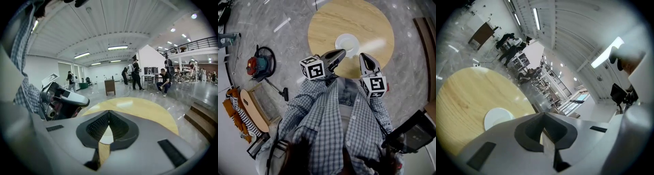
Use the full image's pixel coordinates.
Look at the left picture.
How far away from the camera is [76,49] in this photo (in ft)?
7.832

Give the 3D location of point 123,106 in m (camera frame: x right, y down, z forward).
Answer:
(0.109, 0.163, 0.379)

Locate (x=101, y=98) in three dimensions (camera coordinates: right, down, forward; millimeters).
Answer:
(-370, 577, 2285)

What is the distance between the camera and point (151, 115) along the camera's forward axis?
22.8 cm

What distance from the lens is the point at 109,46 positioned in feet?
9.467

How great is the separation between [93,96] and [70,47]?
9.681 feet

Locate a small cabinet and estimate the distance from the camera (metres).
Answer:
(109, 87), 2.360 metres

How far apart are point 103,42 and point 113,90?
2.703 meters

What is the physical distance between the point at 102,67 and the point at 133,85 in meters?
3.664

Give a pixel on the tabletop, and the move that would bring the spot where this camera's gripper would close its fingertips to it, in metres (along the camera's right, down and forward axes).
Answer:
(146, 107), offset (0.272, 0.101, 0.192)

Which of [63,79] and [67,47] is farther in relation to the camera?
[63,79]

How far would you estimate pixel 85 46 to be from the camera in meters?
2.363

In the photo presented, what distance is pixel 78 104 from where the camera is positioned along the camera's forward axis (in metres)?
0.125

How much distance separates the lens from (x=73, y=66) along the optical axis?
4178 millimetres

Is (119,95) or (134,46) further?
(134,46)

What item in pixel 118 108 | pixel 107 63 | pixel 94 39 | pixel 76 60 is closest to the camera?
pixel 118 108

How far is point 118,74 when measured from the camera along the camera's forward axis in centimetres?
523.0

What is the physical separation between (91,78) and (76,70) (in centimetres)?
172.5

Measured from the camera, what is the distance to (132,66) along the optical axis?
234.7 cm
